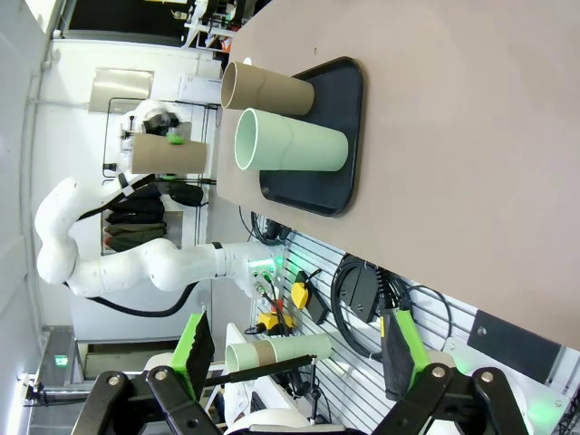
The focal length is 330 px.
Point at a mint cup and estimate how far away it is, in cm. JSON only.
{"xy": [273, 142], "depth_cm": 42.4}
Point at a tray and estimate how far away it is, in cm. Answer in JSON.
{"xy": [317, 192], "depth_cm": 57.3}
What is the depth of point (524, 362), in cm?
34.4
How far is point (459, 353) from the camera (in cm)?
45.2
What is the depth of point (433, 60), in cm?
34.0
